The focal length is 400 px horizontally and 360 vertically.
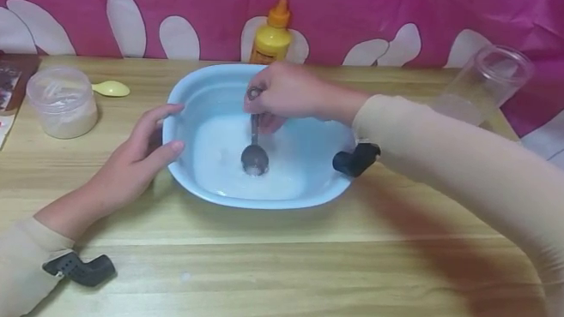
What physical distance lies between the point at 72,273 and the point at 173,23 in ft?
1.38

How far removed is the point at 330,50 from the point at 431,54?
0.620 ft

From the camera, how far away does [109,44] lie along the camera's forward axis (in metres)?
0.61

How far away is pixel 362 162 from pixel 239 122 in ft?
0.73

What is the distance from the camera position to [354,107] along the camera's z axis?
45.9 cm

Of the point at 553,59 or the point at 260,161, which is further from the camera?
the point at 553,59

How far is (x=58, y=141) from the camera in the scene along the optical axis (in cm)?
53.5

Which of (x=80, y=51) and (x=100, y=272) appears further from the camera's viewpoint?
(x=80, y=51)

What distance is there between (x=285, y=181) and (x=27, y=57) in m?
0.48

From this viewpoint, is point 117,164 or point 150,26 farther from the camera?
point 150,26

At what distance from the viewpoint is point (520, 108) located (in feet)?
2.39

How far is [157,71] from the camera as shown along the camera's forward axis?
0.64 m

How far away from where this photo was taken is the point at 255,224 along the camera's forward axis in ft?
1.81

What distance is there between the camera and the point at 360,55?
748 millimetres

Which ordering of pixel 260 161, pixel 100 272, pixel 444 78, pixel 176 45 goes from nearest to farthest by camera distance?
1. pixel 100 272
2. pixel 260 161
3. pixel 176 45
4. pixel 444 78

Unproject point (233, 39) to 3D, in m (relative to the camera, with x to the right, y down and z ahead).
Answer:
(-0.081, -0.224, 0.654)

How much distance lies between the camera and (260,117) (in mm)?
549

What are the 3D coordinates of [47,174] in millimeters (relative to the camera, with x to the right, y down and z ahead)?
(-318, 28, 516)

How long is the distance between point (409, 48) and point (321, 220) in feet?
1.21

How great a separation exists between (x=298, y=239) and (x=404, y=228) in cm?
14.8

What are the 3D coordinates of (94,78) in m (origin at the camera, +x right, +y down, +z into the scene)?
(-0.308, -0.143, 0.612)

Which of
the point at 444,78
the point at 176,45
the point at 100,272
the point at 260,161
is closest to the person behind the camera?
the point at 100,272

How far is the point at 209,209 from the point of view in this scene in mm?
547
